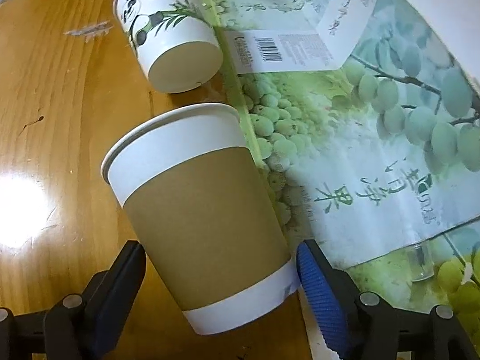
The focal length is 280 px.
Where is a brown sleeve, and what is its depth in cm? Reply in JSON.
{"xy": [200, 215], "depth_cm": 9.4}
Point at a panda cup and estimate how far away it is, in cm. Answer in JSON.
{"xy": [169, 31], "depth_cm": 14.9}
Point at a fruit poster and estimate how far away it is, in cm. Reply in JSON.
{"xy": [397, 107], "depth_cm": 16.0}
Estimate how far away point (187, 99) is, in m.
0.192
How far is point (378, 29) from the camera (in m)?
0.156
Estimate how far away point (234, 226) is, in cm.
9.5
